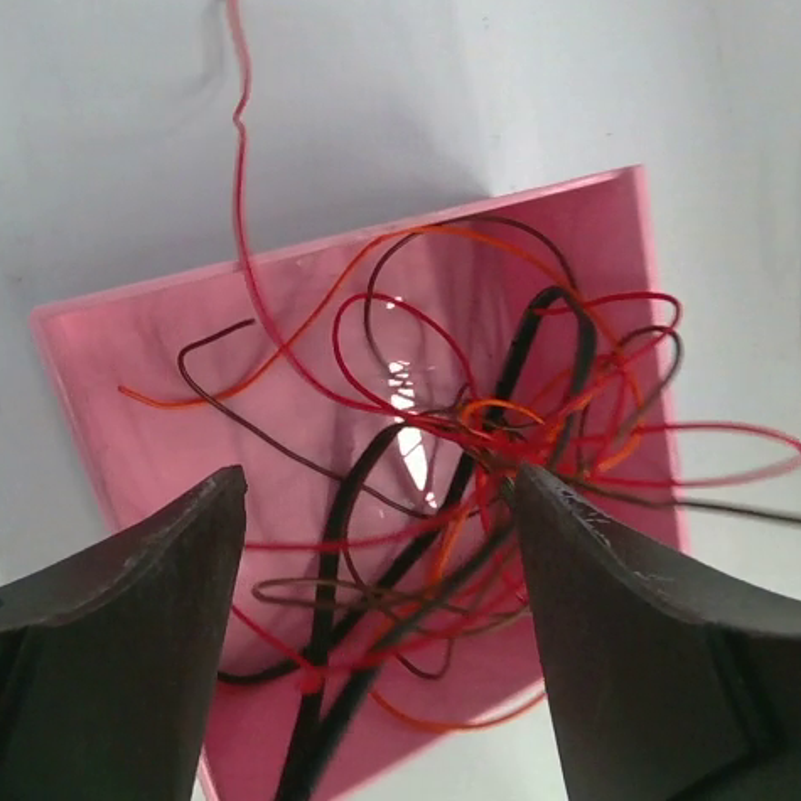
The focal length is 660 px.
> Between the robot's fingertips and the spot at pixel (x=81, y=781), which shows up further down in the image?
the spot at pixel (x=81, y=781)
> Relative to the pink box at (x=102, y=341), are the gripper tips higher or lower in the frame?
lower
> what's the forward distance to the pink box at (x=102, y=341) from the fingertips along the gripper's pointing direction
5.8 cm
